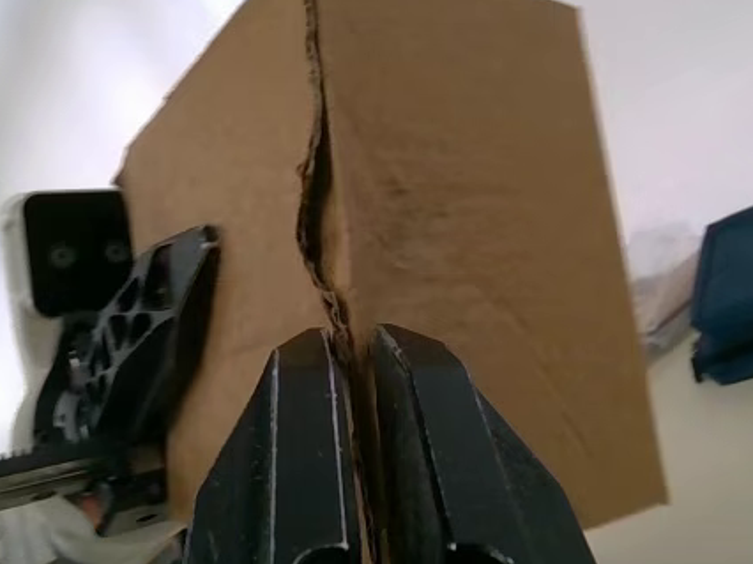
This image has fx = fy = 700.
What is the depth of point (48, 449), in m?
0.16
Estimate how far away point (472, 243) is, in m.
0.12
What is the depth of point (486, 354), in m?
0.12
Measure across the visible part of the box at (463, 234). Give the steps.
True size ≈ 8.1 cm
Edges: (219, 275), (613, 209)
Size in pixels = √((613 − 219)² + (275 − 209)²) = 399 px
